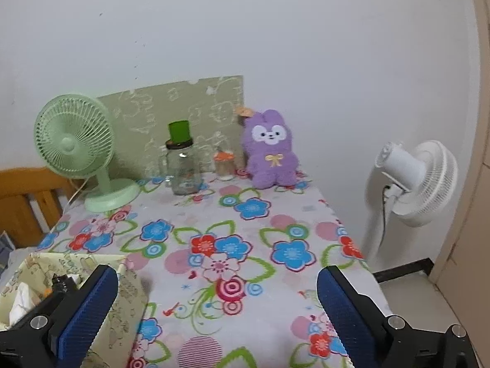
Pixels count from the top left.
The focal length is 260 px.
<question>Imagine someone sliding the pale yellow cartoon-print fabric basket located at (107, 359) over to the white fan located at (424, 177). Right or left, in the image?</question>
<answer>right</answer>
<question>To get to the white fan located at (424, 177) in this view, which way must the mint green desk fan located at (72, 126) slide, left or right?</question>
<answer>right</answer>
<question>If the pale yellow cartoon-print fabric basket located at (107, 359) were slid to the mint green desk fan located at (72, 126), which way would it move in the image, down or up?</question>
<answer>up</answer>
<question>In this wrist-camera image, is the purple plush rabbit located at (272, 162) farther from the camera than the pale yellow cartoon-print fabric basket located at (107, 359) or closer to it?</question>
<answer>farther</answer>
